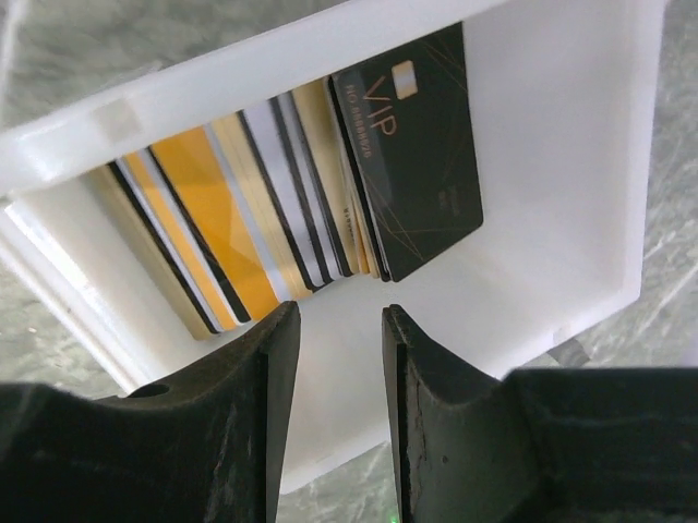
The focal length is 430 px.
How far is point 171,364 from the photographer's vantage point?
0.153 meters

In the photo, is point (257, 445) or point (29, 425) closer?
point (29, 425)

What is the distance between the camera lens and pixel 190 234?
15.1cm

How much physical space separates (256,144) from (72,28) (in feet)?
0.205

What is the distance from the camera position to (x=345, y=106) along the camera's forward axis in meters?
0.139

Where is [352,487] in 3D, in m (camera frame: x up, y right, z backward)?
(-0.149, -0.003, -0.276)

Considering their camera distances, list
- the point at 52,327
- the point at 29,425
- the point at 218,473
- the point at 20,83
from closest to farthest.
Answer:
the point at 29,425 < the point at 218,473 < the point at 20,83 < the point at 52,327

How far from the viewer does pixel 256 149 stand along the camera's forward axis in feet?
0.476

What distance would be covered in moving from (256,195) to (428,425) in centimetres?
11.2

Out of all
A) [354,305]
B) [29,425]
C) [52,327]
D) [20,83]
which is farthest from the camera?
[354,305]

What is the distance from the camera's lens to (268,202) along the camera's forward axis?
0.510ft

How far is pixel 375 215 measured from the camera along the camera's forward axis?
0.526 ft

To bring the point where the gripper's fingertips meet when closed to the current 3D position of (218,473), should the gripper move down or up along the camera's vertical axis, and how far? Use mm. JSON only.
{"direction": "down", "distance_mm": 17}

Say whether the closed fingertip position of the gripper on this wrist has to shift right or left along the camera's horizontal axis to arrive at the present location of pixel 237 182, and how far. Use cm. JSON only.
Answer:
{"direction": "left", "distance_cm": 3.8}

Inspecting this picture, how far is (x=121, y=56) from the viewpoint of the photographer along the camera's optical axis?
13.5 centimetres

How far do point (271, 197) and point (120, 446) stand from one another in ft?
0.384

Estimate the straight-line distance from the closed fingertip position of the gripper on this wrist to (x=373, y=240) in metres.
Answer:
0.032

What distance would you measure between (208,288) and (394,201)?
0.256ft

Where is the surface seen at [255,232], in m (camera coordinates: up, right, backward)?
(0.010, -0.038, -0.159)

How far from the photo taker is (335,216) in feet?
0.551

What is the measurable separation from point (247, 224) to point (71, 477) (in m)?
0.123

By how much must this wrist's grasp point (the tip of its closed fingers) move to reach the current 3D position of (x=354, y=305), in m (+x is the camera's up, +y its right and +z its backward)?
(-0.006, 0.002, -0.057)

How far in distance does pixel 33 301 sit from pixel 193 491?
0.137 metres

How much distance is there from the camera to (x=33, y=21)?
0.406ft

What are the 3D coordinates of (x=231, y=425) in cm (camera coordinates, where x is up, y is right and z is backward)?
(-2.9, -2.2, -7.5)

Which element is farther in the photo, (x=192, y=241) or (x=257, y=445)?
(x=192, y=241)
